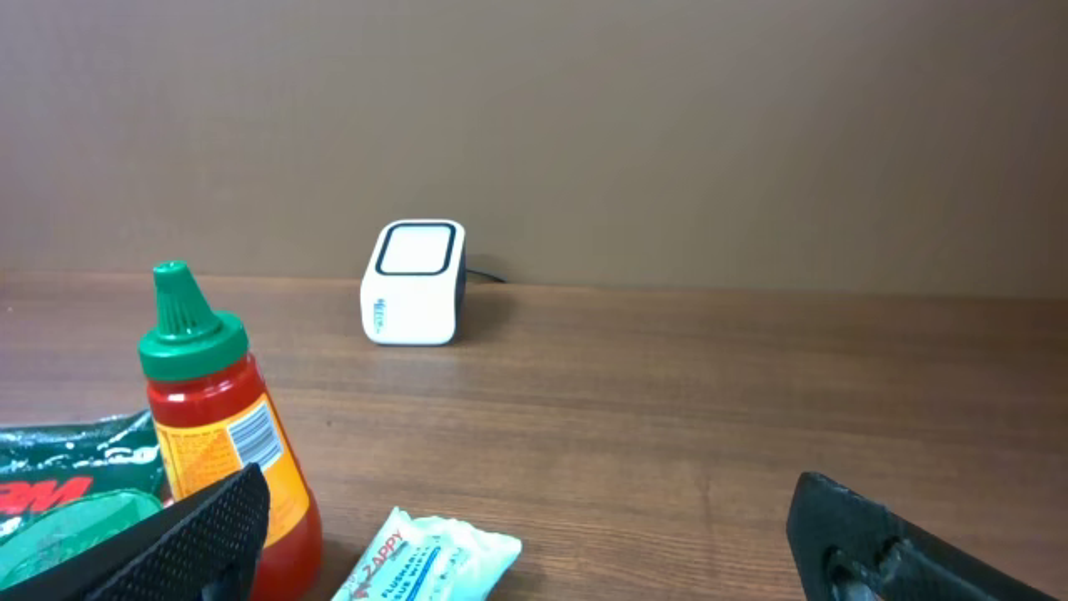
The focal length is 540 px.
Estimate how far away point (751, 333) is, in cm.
52.9
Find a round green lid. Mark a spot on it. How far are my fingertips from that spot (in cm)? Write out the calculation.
Where the fingertips would meet: at (527, 497), depth ≈ 9.5 cm
Round green lid: at (194, 343), depth ≈ 22.0 cm
Forward = object depth − fingertip depth = 22.0 − 9.5 = 12.5 cm
Right of the fingertips ≈ -13.6 cm
Down from the fingertips ≈ -1.7 cm
Straight-line distance = √(forward² + right² + down²) = √(12.5² + (-13.6)² + (-1.7)²) = 18.5 cm
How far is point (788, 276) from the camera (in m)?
0.60
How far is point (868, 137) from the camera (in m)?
0.53
